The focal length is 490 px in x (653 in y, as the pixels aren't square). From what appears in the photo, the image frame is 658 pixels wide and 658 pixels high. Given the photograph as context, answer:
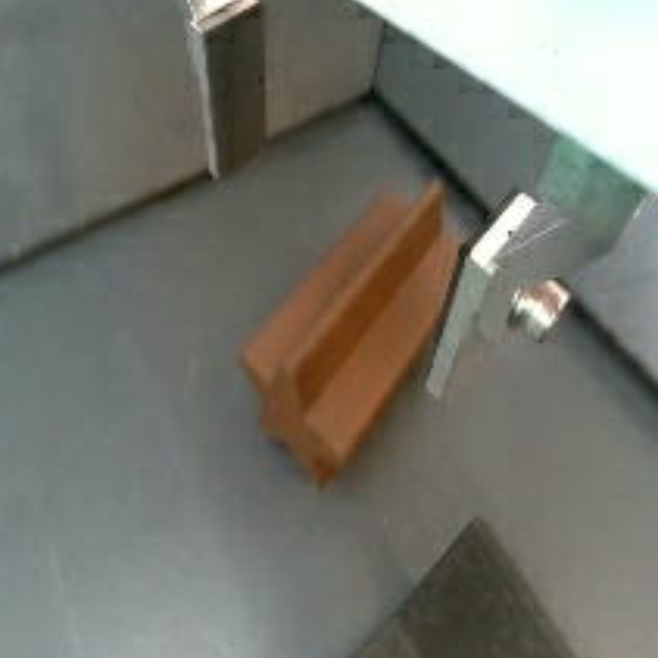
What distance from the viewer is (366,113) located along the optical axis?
1.082 feet

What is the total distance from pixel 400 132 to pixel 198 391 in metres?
0.19

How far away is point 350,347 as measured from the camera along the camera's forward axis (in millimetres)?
191

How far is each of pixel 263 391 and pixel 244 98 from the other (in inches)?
3.25

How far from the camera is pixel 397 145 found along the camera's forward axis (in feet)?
1.04

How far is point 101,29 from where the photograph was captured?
0.25 meters

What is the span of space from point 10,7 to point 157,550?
208mm

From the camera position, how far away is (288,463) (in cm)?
20.7

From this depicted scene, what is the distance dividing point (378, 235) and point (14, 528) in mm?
179

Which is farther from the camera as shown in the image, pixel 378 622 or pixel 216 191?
pixel 216 191

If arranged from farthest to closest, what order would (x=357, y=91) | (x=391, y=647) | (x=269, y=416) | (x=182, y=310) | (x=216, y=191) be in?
(x=357, y=91)
(x=216, y=191)
(x=182, y=310)
(x=269, y=416)
(x=391, y=647)

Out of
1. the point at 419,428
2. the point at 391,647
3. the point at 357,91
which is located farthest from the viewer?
the point at 357,91

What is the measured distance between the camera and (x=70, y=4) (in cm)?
24.2

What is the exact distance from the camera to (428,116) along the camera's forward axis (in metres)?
0.31

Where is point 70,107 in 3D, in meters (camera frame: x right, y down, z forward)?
(-0.134, -0.086, 0.246)

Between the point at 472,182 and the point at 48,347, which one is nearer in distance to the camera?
the point at 48,347

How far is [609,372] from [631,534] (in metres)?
0.06

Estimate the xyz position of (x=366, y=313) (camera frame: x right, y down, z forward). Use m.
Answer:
(0.014, -0.005, 0.195)

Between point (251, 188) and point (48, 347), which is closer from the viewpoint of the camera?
point (48, 347)

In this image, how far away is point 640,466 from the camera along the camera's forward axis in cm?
22.0

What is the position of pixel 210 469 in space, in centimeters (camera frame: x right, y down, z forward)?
(-5.0, 4.4, 20.2)

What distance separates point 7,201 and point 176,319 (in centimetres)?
9.8

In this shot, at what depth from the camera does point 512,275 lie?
10.5 cm
